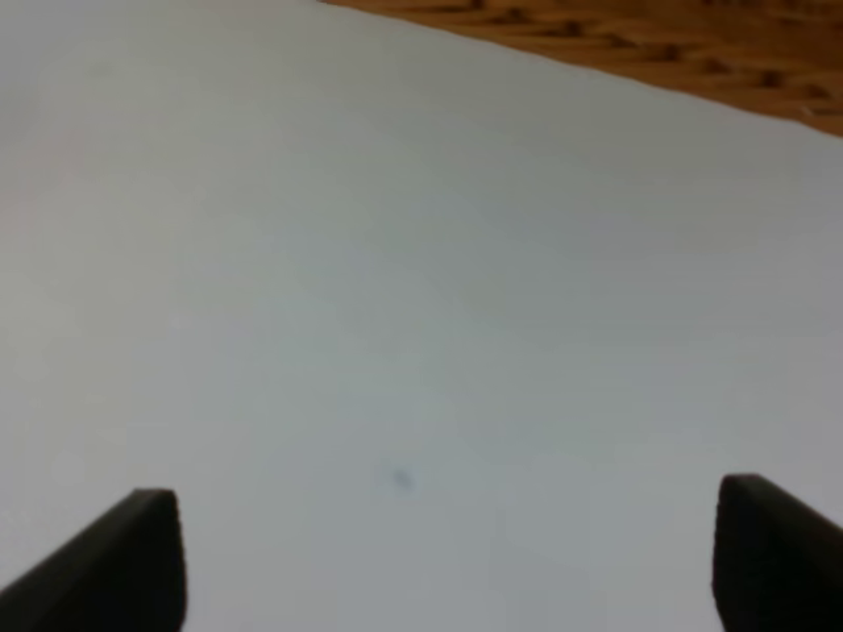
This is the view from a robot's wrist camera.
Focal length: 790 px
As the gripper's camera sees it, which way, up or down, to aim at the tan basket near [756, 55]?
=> up
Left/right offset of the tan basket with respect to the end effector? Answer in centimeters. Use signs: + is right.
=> 9.1
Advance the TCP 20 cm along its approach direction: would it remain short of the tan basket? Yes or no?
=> no
